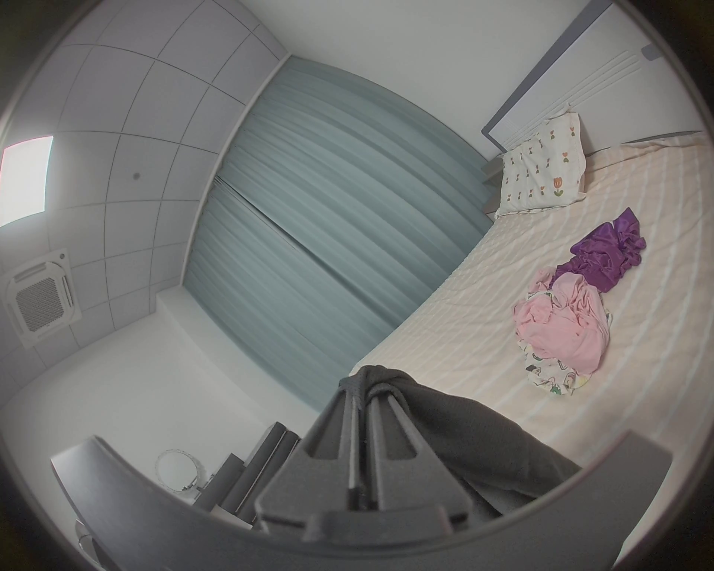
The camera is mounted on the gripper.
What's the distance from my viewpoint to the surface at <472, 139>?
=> 1.10 meters
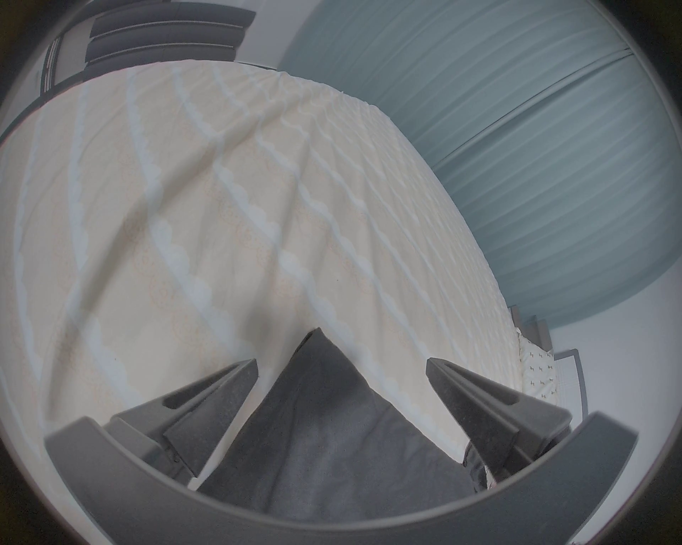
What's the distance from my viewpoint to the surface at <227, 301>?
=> 0.11 meters
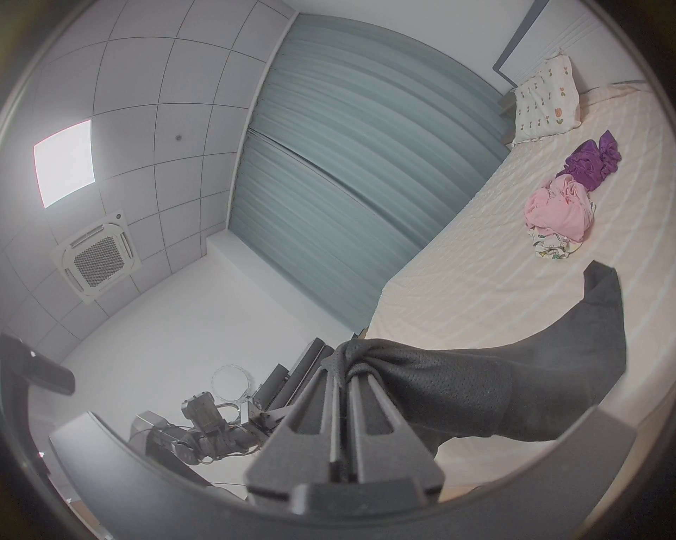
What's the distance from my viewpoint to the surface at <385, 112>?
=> 1.27 meters
